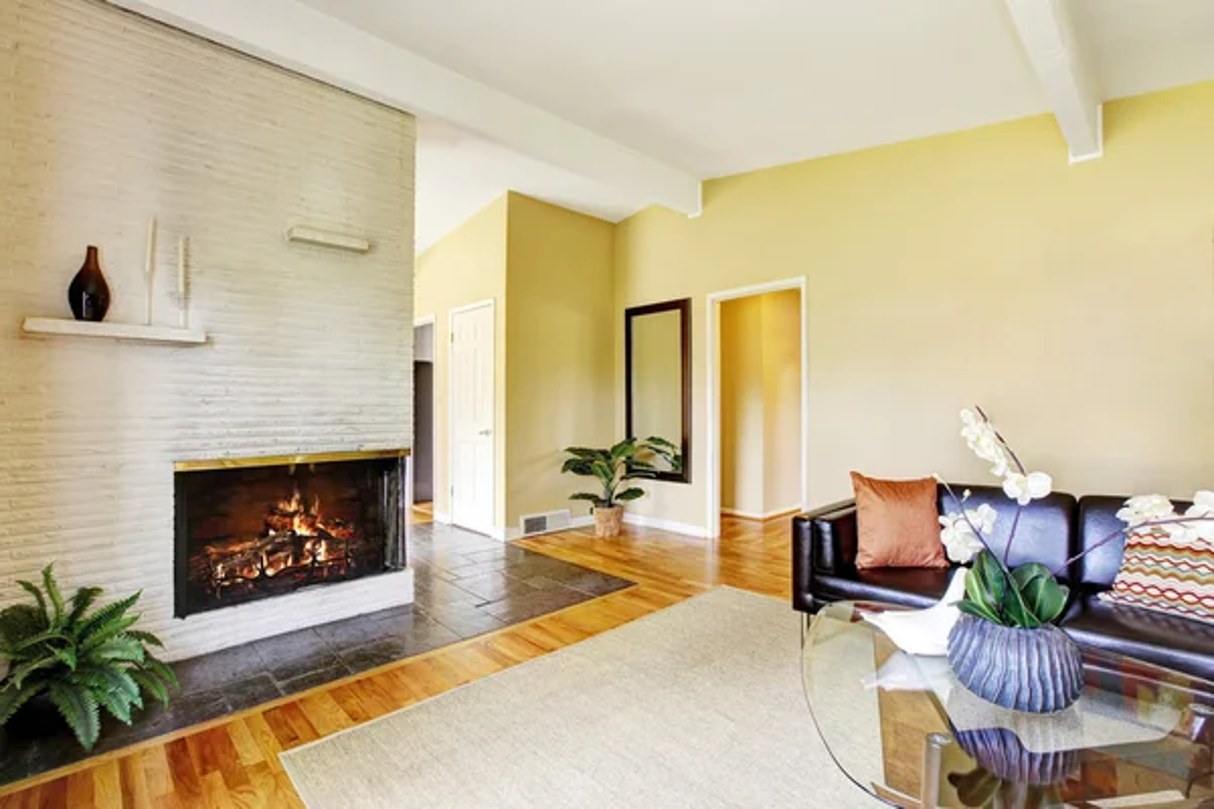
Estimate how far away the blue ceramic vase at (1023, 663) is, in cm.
135.6
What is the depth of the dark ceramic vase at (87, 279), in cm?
233.6
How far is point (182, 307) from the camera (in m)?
2.631
